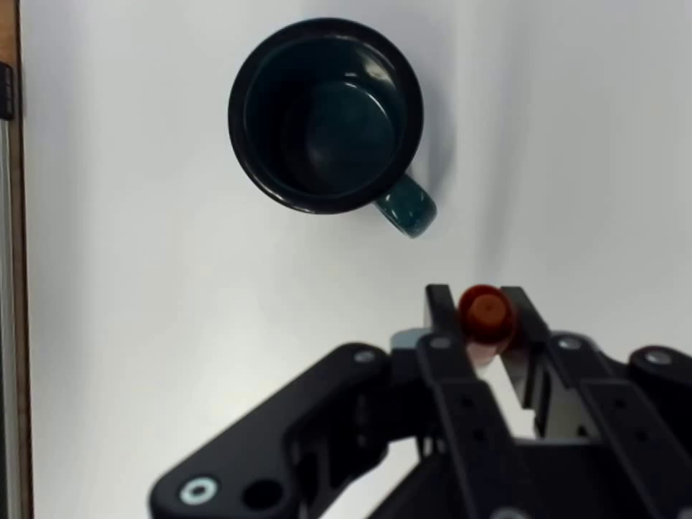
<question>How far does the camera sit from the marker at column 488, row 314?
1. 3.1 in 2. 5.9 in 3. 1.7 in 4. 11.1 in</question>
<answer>2</answer>
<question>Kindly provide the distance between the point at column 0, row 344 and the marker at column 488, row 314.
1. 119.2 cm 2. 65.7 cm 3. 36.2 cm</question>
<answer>3</answer>
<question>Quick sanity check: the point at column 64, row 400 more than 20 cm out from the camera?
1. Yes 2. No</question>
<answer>1</answer>
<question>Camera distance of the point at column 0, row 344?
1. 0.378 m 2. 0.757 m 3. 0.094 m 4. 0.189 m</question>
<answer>1</answer>
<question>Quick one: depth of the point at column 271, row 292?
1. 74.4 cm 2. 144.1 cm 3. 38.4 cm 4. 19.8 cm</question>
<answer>3</answer>
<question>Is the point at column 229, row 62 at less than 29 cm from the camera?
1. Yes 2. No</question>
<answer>2</answer>
